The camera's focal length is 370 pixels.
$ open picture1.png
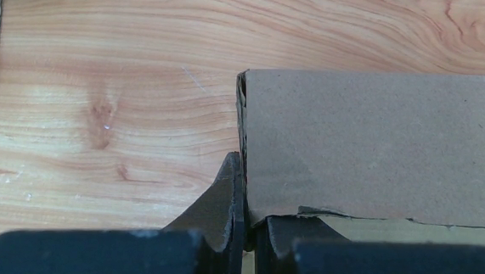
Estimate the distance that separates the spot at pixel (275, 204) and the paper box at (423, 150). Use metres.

0.047

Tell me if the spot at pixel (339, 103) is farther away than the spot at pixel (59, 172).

No.

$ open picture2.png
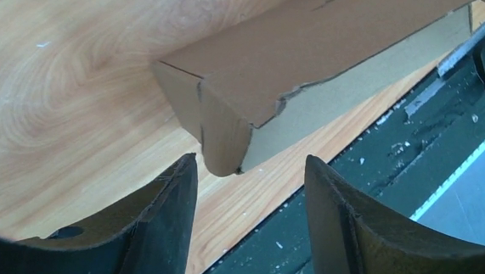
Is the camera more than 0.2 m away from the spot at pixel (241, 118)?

No.

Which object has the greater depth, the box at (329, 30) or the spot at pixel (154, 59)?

spot at pixel (154, 59)

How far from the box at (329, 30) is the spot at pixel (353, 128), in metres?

0.166

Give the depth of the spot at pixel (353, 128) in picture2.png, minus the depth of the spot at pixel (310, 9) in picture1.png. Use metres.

0.119

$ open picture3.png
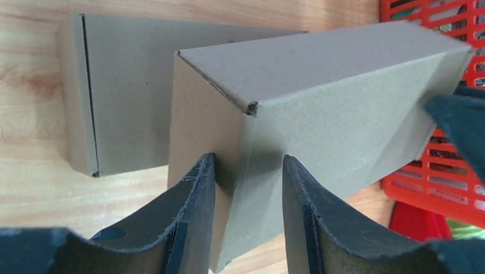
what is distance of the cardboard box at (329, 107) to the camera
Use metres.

0.150

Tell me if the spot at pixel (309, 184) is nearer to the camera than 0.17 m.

Yes.

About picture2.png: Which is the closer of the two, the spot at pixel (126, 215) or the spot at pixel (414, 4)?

spot at pixel (126, 215)

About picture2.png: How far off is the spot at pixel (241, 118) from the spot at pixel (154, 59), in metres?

0.132

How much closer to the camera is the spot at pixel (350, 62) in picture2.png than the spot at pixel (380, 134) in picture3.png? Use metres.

0.061

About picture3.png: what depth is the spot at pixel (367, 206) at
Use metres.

0.444

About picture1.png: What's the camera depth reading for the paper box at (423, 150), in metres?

0.105

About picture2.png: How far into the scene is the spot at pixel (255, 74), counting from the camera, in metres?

0.155

